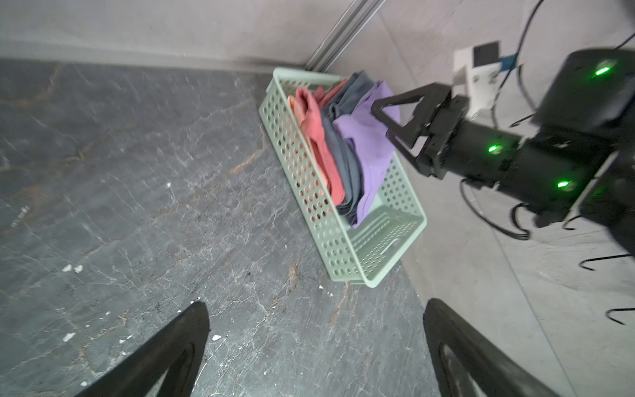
Which has more distance from the camera: pixel (101, 187) or the mint-green basket near (378, 241)? the mint-green basket near (378, 241)
depth from camera for pixel (399, 224)
Give it in millimetres. 502mm
Pixel (142, 77) or pixel (231, 359): which one is farther away from the camera? pixel (142, 77)
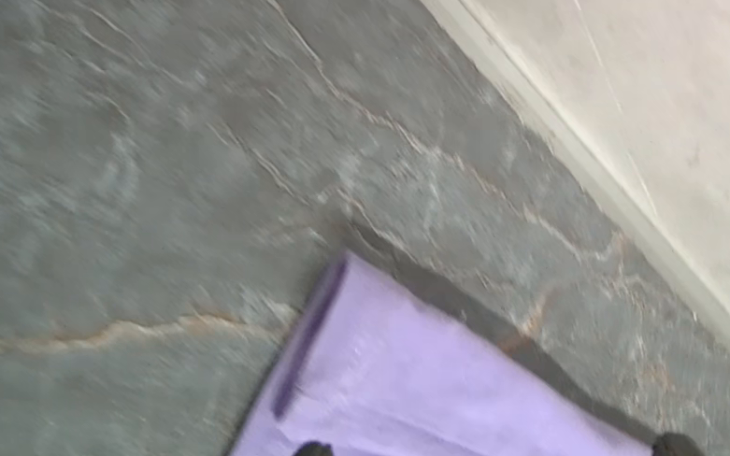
Which has more distance from the camera: pixel (328, 244) or pixel (556, 79)? pixel (556, 79)
depth from camera for pixel (684, 76)
Give it in millimetres. 234mm
Pixel (83, 318) or pixel (378, 270): which one is farther away from the camera? pixel (378, 270)
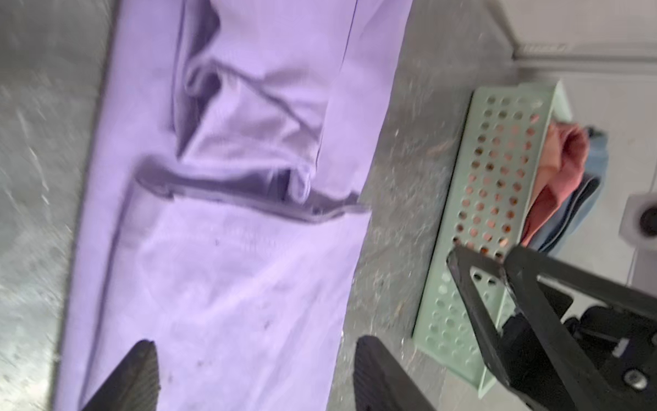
Which has more distance from the camera: pixel (18, 74) or the mint-green basket near (484, 181)? the mint-green basket near (484, 181)
depth from camera for pixel (84, 170)
Give it in millimetres. 136mm
Pixel (93, 197) or pixel (454, 51): which one is farther away from the camera? pixel (454, 51)
